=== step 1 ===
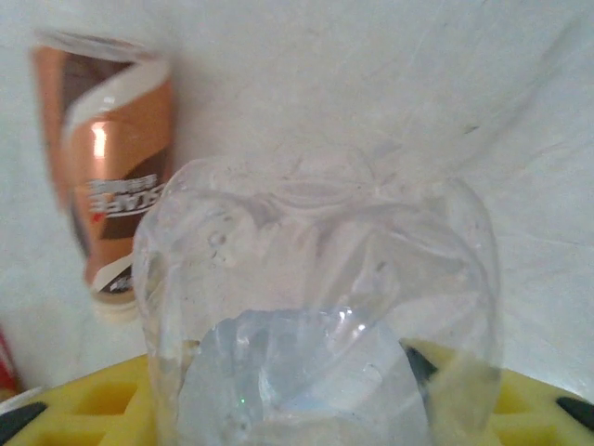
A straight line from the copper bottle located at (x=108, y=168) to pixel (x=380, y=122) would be 127mm long.
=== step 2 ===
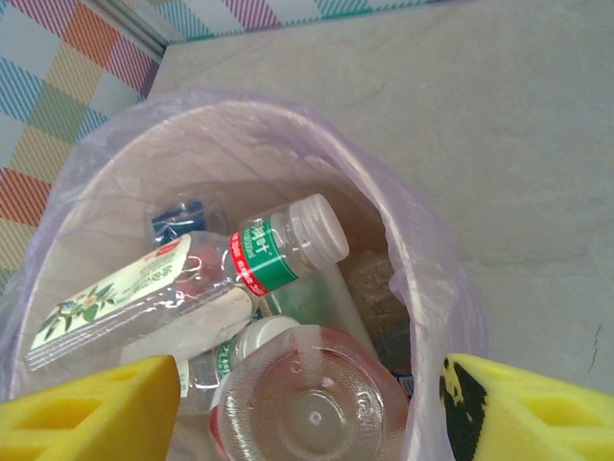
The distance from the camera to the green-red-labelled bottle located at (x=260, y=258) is 201mm.
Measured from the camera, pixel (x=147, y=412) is 77mm away.
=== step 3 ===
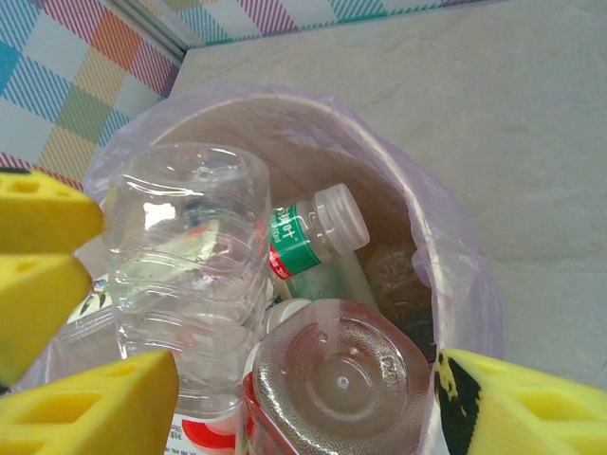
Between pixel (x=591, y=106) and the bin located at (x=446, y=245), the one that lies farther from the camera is pixel (x=591, y=106).
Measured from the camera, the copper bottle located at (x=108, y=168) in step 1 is 170mm away.
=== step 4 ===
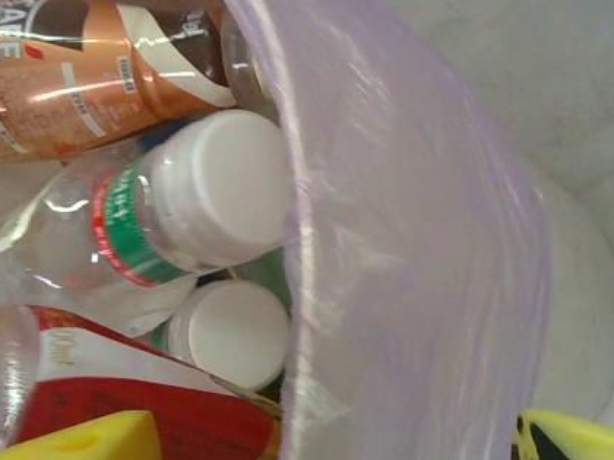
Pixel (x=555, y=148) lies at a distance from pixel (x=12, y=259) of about 320mm.
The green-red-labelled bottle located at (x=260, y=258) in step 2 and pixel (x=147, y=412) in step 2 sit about 127mm from each other.
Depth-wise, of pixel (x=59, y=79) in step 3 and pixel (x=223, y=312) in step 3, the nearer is pixel (x=223, y=312) in step 3.
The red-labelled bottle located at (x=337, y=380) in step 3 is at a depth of 141mm.
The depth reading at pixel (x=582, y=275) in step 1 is 136mm.
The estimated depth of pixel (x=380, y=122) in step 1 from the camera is 158mm.
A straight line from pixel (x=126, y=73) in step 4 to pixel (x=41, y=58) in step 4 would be 29mm long.
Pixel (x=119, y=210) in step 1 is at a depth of 183mm.
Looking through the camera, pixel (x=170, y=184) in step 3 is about 155mm away.
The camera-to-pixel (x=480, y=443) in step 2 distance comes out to 73mm.
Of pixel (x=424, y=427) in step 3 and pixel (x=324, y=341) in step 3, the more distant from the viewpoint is pixel (x=324, y=341) in step 3.
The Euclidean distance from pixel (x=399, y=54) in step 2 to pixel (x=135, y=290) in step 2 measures 472mm.
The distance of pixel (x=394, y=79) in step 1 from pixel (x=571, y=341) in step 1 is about 126mm.
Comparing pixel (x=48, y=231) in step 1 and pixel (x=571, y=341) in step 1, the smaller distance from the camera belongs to pixel (x=571, y=341) in step 1.
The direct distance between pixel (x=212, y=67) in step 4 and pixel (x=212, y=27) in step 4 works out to 14mm.
